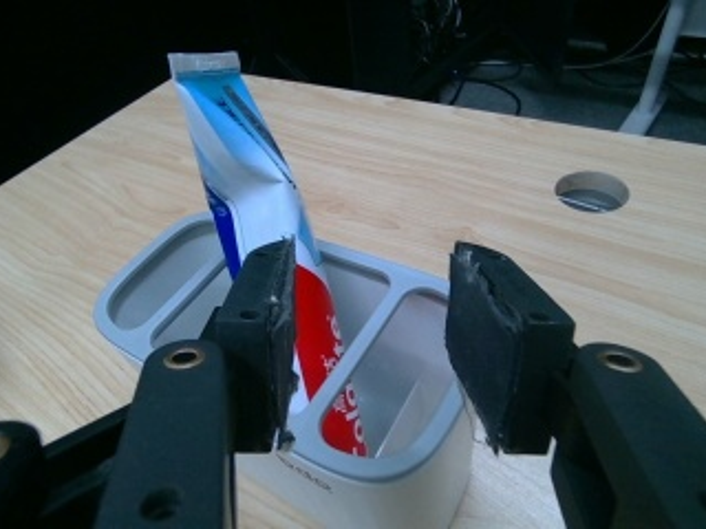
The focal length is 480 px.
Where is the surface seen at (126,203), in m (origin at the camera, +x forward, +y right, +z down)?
(0.442, -0.213, -0.057)

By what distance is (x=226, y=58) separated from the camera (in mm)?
176

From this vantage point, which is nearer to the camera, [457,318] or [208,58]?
[457,318]

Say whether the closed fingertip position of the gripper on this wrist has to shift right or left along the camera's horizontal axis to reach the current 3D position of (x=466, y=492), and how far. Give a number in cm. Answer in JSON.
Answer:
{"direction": "right", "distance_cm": 4.9}

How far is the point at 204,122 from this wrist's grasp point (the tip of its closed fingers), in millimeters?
87

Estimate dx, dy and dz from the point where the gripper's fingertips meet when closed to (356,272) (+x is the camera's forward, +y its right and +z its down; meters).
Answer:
(0.077, -0.003, -0.003)

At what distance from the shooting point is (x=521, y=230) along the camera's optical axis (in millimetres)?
342

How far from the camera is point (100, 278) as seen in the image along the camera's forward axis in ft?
1.226

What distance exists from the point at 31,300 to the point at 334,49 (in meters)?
0.980

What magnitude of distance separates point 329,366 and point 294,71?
3.797ft

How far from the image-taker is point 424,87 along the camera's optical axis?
1608 mm

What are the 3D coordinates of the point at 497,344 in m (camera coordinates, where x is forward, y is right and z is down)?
(0.080, 0.024, 0.013)

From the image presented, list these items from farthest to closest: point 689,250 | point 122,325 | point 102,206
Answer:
point 102,206 → point 689,250 → point 122,325

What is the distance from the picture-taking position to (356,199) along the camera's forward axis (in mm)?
394

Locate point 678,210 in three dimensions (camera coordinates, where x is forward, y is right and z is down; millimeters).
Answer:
(333, 221, -37)

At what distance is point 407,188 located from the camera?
394 mm

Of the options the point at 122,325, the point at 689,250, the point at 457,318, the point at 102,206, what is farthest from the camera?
the point at 102,206

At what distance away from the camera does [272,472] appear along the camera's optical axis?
0.192 m

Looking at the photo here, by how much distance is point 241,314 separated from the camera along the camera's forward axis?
0.076m

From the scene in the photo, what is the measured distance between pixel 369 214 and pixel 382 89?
3.633ft

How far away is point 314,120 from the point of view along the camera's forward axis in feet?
1.621

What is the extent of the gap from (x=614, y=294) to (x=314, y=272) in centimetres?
20.9

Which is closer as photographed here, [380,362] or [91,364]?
[380,362]

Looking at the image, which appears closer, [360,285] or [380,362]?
[360,285]

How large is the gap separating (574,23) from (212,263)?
2.087 meters

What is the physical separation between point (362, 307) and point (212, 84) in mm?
101

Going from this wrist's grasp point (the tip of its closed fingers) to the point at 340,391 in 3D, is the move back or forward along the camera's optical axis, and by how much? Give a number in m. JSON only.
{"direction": "forward", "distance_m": 0.035}
